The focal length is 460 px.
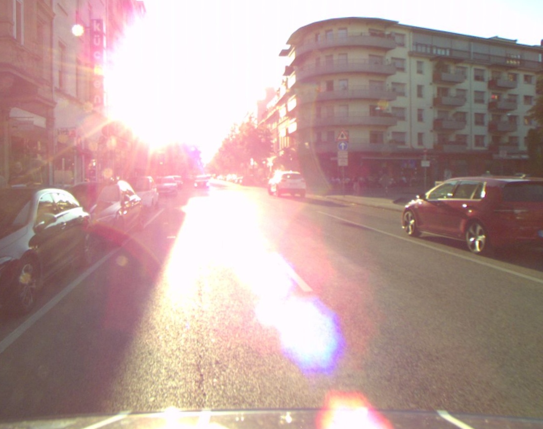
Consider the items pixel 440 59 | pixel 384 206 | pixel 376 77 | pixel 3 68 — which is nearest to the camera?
pixel 3 68

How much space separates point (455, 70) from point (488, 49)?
22.0ft

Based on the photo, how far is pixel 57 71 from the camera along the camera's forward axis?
61.4ft

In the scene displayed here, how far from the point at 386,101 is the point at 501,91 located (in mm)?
20383

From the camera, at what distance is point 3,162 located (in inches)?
533

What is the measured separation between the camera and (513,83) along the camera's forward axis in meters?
62.5

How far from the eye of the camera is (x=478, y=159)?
61.9 meters

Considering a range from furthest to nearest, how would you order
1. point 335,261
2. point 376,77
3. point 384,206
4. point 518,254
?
point 376,77 > point 384,206 > point 335,261 > point 518,254

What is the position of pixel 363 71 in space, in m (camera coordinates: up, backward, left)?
(15.45, -50.41, -9.54)

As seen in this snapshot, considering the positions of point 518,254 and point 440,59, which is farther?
point 440,59

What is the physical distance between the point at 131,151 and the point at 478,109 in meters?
44.7

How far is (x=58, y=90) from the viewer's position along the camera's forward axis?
1861 cm

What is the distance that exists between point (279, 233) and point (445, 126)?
4909 cm

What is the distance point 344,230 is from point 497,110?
5811 centimetres

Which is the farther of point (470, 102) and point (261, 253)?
point (470, 102)

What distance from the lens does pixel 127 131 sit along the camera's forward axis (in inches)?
1465

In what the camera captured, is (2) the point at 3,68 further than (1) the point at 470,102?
No

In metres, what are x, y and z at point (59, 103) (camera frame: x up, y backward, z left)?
(4.90, -19.05, 9.48)

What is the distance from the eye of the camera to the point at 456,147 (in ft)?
188

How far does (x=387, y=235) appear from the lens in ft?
41.6

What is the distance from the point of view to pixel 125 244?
36.5 ft

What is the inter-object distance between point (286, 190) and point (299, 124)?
25551 millimetres

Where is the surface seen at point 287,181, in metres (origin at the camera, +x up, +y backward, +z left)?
(2.18, -29.73, -0.79)
